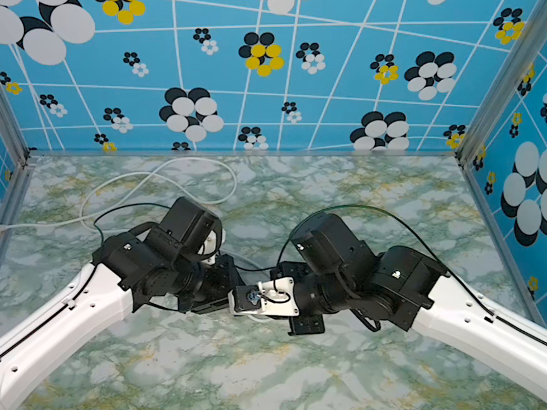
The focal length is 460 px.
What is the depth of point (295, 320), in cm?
62.8
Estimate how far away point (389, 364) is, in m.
0.88
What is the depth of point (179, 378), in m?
0.87
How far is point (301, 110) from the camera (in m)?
1.18
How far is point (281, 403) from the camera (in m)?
0.84
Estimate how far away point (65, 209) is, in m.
1.12
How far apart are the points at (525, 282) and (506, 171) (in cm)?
25.6
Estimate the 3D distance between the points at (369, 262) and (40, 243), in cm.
76.5
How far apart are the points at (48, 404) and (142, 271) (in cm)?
48.0
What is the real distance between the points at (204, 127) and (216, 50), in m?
0.23
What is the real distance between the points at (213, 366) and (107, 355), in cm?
20.6
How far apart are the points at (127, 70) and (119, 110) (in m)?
0.12
